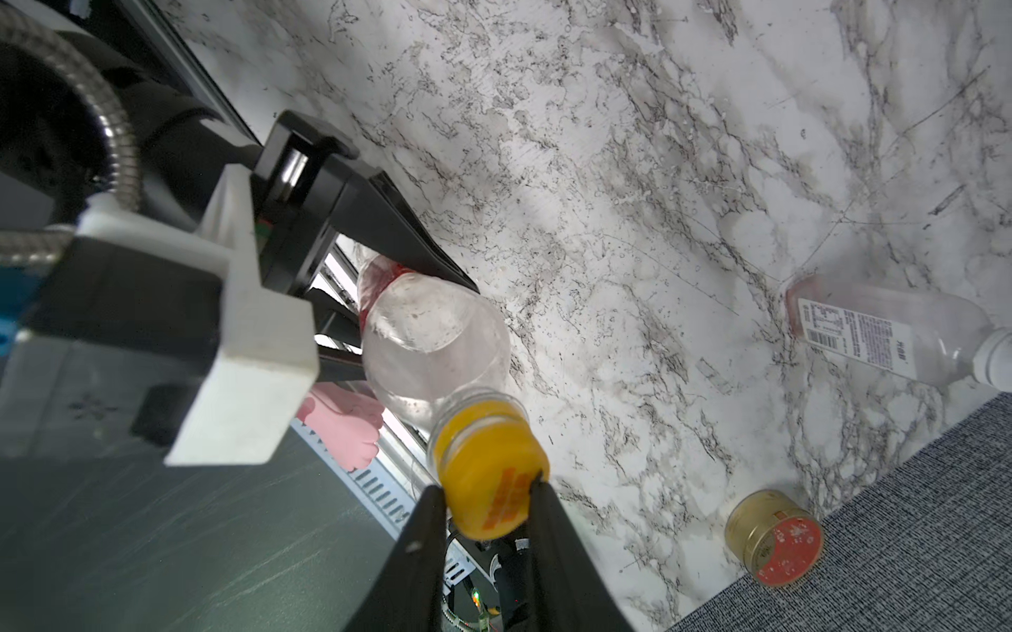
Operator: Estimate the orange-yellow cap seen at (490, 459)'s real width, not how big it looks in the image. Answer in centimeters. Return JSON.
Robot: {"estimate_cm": 2.6}
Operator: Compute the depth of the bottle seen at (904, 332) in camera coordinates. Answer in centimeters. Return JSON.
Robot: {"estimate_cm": 28.1}
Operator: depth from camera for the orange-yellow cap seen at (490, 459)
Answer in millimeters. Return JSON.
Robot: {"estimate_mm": 86}
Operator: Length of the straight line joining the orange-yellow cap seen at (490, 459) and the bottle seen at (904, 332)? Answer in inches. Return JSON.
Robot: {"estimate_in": 15.0}
